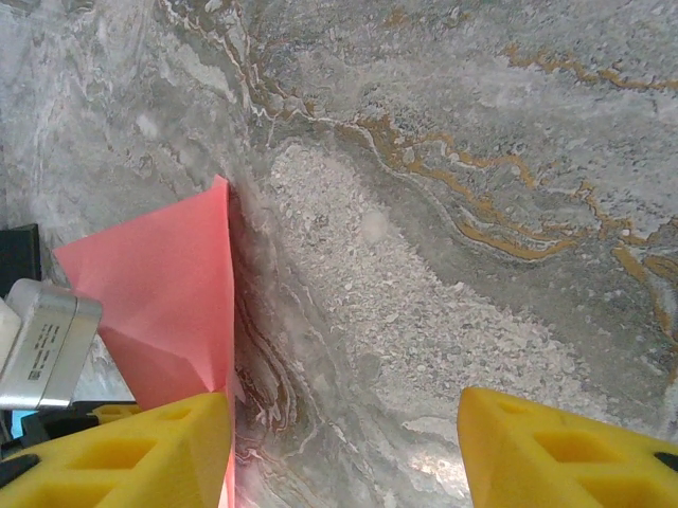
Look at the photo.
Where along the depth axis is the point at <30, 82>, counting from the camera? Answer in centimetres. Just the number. 45.9
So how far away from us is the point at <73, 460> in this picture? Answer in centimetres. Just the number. 6.4
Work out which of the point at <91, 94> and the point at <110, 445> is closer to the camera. point at <110, 445>
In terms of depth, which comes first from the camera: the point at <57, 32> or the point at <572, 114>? point at <572, 114>
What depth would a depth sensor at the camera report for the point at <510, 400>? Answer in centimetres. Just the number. 8.3
